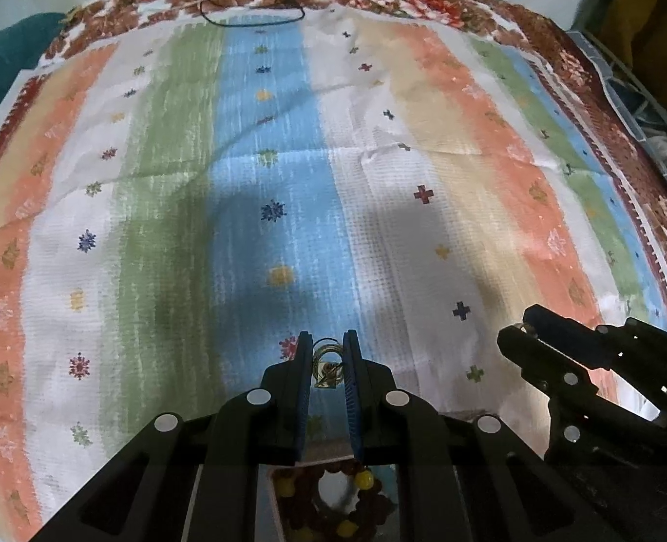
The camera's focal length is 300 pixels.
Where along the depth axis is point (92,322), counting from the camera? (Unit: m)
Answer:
approx. 0.186 meters
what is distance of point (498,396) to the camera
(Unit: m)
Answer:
approx. 0.215 meters
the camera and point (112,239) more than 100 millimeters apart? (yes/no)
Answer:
yes
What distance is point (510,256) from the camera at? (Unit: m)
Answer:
approx. 0.274 meters
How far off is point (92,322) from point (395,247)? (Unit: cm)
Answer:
approx. 26.9 centimeters
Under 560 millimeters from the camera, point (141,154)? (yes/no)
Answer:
yes
